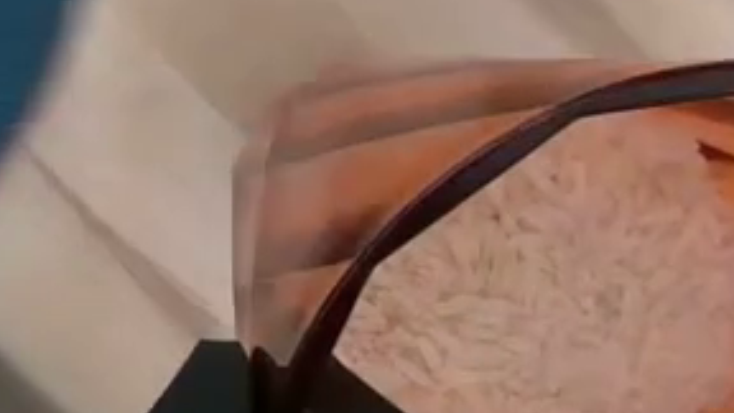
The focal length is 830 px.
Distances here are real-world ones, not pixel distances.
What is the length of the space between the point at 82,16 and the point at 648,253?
0.152 m

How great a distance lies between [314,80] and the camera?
0.759 feet

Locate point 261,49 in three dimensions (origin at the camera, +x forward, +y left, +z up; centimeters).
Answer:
(22.7, 3.0, 4.3)

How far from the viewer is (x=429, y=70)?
0.236 m

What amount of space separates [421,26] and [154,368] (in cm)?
12.5

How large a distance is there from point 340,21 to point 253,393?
0.157 meters

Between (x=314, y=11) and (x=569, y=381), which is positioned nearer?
(x=569, y=381)

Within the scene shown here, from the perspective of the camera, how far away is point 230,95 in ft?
0.749

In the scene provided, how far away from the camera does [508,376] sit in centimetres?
14.6

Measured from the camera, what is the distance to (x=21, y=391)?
9.37 inches

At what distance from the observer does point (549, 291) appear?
14.8cm

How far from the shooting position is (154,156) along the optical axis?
0.229 metres

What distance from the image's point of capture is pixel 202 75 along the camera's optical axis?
8.89 inches

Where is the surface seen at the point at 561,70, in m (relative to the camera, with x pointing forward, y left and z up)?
(0.241, -0.051, 0.037)

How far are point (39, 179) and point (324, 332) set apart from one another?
0.158 metres

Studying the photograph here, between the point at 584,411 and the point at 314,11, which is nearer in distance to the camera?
the point at 584,411

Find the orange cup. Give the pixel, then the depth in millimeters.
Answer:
[577,302], 150 millimeters
